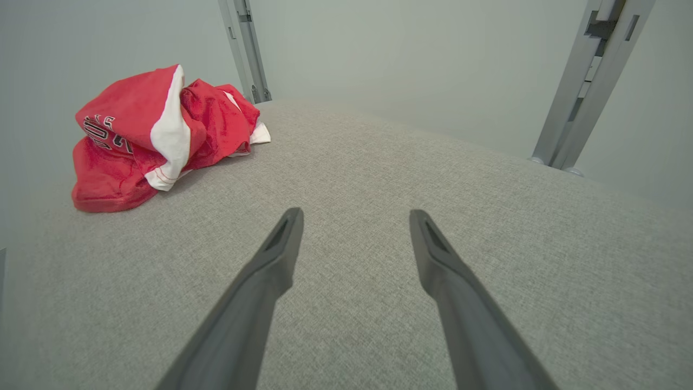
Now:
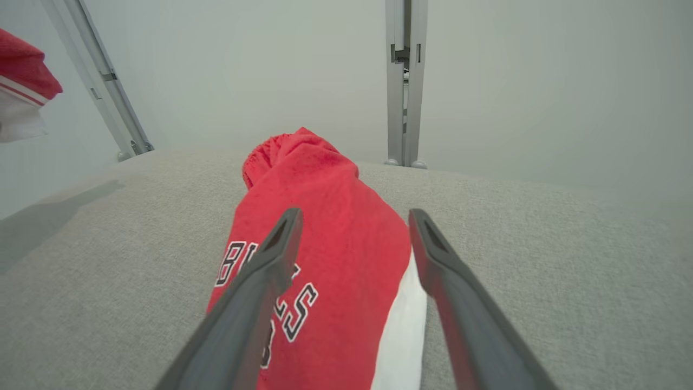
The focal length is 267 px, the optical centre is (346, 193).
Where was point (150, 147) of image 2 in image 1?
[268, 94]
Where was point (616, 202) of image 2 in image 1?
out of view
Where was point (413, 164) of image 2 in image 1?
[565, 170]
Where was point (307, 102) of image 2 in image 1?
[449, 69]
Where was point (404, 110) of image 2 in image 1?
[578, 99]
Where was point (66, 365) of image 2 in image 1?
hidden
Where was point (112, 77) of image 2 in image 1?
[247, 18]
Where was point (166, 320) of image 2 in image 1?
[314, 330]
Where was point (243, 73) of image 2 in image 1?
[382, 26]
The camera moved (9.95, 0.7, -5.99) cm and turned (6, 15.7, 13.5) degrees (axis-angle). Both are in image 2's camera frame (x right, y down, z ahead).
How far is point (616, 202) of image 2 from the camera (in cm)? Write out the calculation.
Same point in image 1: out of view, so can't triangulate
Estimated depth ≈ 28.1 cm
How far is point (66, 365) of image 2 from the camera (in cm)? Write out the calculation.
Same point in image 1: hidden, so can't triangulate
Estimated depth ≈ 17.9 cm
